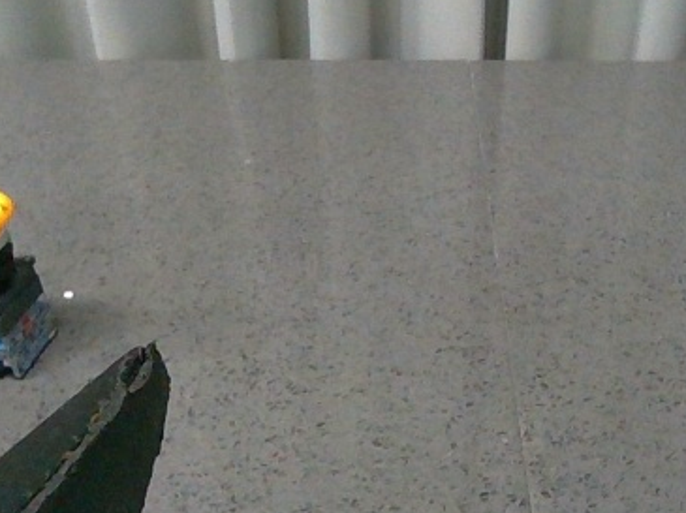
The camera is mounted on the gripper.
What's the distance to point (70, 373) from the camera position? The camera is 0.338 m from point (70, 373).
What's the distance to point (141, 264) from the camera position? The camera is 0.403 m from point (141, 264).
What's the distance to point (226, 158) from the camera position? The camera is 0.502 m from point (226, 158).
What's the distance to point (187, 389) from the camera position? The camera is 0.326 m from point (187, 389).
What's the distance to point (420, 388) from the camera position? The camera is 0.319 m from point (420, 388).
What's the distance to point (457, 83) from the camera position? The camera is 0.599 m from point (457, 83).
